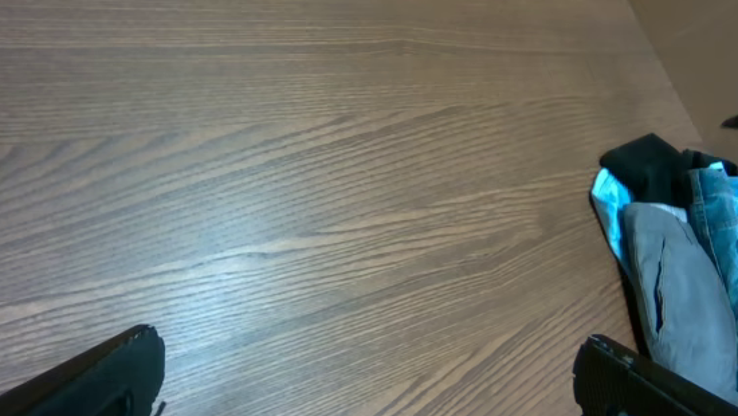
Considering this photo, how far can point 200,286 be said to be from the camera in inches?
14.42

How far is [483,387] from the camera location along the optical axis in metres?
0.456

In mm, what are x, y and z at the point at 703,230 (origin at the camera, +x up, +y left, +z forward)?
(-34, -519, 667)

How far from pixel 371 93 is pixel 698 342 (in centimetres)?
52.4

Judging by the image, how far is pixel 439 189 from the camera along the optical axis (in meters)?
0.513

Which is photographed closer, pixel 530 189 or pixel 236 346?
pixel 236 346

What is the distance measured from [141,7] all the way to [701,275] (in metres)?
0.775

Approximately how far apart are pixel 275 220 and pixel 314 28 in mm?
244

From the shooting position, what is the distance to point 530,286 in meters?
0.528

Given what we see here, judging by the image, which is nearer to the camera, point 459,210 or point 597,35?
point 459,210

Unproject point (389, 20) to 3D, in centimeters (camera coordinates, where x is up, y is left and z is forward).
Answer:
(24.8, -2.8, 56.9)

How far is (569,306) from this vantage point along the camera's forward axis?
54.6 centimetres

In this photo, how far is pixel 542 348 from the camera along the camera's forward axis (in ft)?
1.661

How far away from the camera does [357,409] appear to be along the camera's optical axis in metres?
0.391

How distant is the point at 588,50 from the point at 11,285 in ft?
2.848

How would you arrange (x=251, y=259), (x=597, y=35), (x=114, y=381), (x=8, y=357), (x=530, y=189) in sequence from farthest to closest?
(x=597, y=35)
(x=530, y=189)
(x=251, y=259)
(x=8, y=357)
(x=114, y=381)

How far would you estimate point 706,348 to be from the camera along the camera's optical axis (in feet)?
1.821

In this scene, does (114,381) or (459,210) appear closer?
(114,381)

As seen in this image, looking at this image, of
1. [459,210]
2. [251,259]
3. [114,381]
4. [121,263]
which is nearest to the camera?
[114,381]

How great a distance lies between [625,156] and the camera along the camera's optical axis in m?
0.676

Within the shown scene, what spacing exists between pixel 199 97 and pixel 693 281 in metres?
0.669

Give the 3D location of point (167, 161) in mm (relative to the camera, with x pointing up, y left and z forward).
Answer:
(41, 179, 386)

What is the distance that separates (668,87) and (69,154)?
1.011 meters
